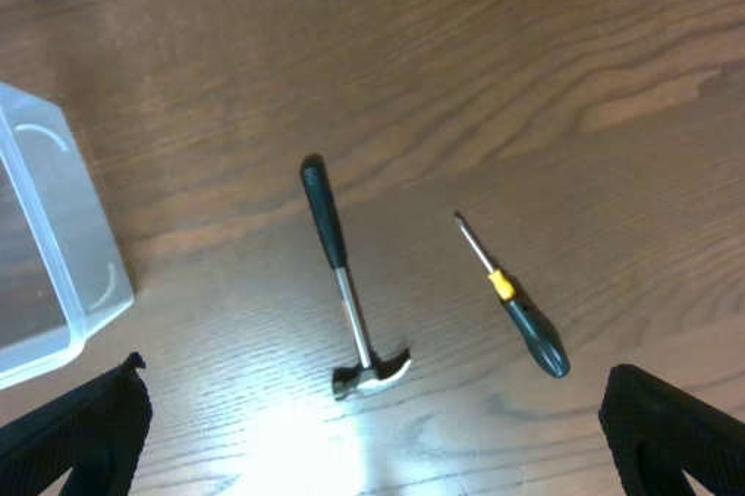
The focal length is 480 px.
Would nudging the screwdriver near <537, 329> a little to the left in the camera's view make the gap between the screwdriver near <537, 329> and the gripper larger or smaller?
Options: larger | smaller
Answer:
smaller
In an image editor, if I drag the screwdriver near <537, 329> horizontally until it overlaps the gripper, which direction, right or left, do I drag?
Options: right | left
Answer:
left
